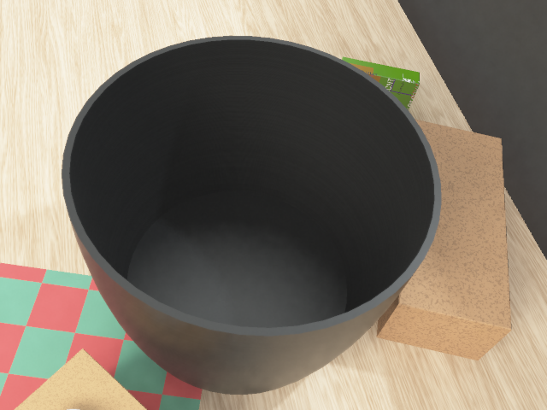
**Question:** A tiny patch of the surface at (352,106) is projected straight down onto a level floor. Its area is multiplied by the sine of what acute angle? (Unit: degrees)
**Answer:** about 3°

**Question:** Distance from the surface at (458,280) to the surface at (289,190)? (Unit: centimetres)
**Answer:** about 18.1 centimetres

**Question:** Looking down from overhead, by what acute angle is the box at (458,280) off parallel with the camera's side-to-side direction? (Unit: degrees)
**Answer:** about 79°

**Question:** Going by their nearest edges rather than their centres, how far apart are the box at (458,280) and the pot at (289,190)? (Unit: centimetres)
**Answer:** about 1.3 centimetres

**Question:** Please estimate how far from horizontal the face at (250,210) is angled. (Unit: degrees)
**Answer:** about 0°

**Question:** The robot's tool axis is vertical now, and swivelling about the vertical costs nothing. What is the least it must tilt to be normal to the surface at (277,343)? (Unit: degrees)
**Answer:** about 89°

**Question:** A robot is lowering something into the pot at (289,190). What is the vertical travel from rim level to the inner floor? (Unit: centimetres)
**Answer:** about 17.1 centimetres

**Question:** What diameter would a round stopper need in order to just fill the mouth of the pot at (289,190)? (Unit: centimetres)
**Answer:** about 24.1 centimetres

